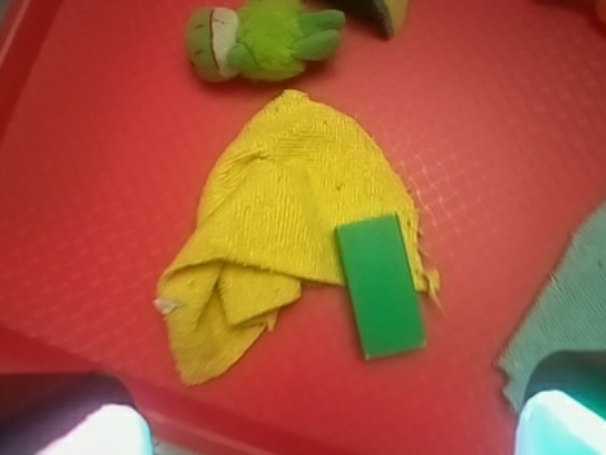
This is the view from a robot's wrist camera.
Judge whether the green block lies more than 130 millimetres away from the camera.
Yep
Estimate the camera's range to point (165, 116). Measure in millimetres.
Roughly 260 millimetres
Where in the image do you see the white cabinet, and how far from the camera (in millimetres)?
White cabinet not visible
